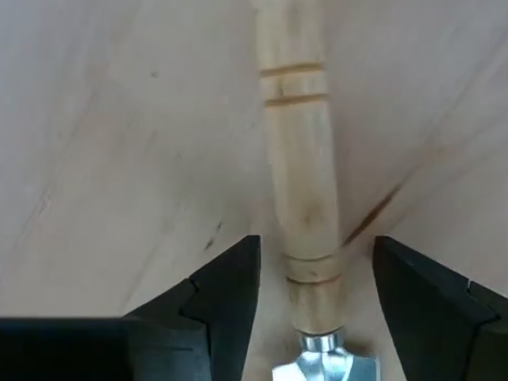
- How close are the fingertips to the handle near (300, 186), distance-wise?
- roughly 0.9 inches
